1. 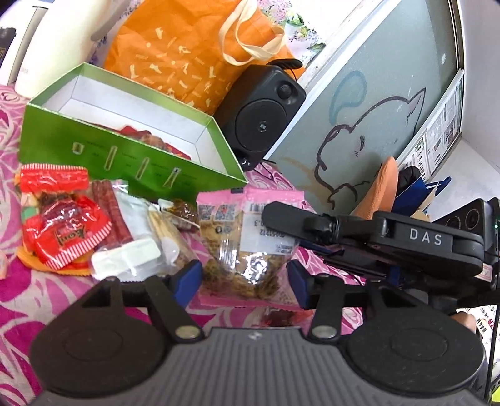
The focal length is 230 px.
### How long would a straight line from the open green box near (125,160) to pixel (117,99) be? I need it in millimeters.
212 millimetres

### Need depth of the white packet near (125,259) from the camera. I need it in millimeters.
141 millimetres

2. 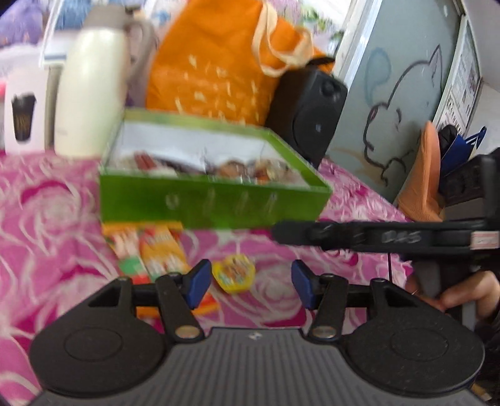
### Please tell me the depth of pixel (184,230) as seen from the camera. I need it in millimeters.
245 millimetres

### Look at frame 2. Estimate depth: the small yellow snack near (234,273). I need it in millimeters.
208 millimetres

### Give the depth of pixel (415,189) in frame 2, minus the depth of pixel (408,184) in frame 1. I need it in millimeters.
-276 millimetres

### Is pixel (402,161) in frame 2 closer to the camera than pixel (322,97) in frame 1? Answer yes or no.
No

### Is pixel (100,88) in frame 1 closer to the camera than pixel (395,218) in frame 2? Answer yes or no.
Yes

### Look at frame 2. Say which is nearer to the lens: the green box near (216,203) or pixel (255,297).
Pixel (255,297)

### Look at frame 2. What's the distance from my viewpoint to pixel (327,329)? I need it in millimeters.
61 millimetres

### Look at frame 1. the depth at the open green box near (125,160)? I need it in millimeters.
206 millimetres

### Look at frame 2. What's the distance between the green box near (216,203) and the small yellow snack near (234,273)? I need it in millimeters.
76 millimetres

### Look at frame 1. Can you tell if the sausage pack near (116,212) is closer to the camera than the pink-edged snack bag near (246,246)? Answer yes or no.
No

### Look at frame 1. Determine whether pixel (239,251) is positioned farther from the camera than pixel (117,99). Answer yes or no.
No

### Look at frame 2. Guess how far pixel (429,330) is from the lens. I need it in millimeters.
49 millimetres

